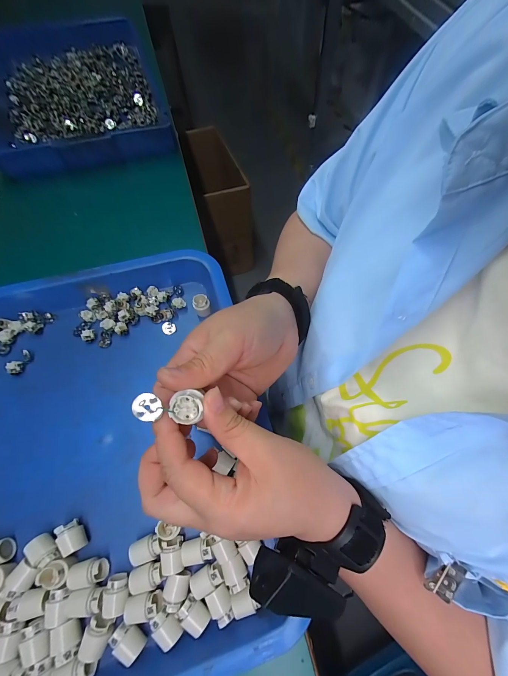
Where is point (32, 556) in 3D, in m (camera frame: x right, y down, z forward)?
(-0.195, 0.198, 0.234)

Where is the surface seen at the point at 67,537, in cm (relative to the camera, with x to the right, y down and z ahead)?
(-16.7, 18.5, 23.8)

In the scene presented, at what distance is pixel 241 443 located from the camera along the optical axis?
0.497 feet

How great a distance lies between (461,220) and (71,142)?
1.907ft

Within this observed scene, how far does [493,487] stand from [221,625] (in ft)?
0.801

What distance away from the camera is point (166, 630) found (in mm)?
203

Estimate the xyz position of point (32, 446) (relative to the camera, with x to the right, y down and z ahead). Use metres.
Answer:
(-0.238, 0.124, 0.303)

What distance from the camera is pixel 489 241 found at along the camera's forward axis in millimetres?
135

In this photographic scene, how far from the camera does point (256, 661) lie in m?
0.177

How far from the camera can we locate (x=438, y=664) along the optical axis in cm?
15.0

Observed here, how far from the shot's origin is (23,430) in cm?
31.2

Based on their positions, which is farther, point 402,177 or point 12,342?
point 12,342

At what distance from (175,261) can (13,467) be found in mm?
296

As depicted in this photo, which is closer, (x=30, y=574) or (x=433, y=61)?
(x=433, y=61)

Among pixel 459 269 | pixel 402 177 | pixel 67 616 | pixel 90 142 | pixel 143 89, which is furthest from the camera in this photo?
pixel 143 89

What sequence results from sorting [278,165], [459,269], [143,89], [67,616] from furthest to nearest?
[278,165], [143,89], [67,616], [459,269]

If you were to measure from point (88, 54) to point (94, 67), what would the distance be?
47 millimetres

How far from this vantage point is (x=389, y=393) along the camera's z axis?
18.0 centimetres

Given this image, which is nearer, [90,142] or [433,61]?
[433,61]

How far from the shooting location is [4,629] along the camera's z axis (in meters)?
0.210

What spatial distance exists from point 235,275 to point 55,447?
1.144 meters

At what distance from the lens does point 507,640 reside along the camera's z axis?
0.453 ft

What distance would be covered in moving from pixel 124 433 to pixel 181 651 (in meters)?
0.200
